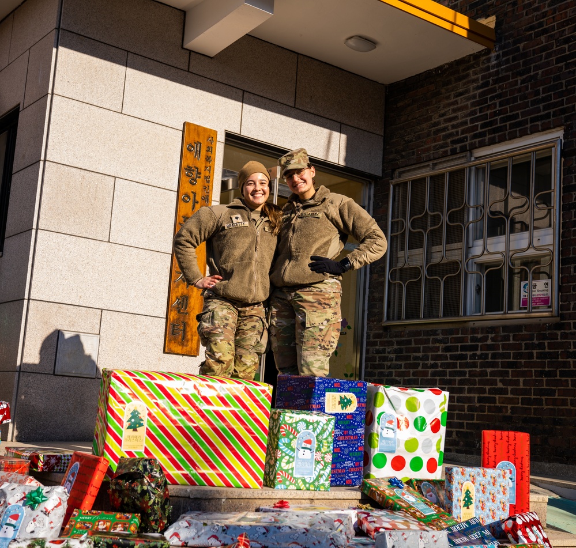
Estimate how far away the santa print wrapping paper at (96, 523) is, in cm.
312.1
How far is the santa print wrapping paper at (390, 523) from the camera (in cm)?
346.5
